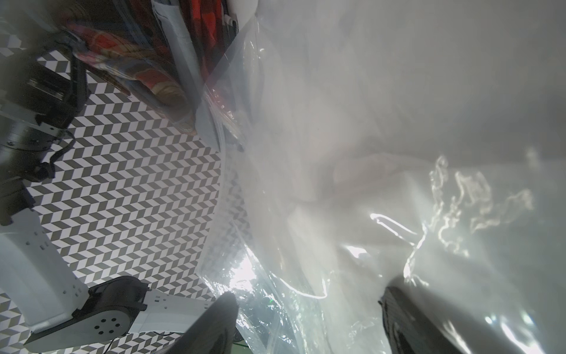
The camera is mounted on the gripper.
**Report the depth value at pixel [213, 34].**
Looks like 250 millimetres.

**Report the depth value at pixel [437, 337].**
Looks like 61 millimetres.

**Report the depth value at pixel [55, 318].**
Looks like 282 millimetres.

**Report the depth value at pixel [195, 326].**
Looks like 69 millimetres.

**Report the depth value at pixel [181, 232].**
Looks like 686 millimetres.

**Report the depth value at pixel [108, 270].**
Looks like 609 millimetres.

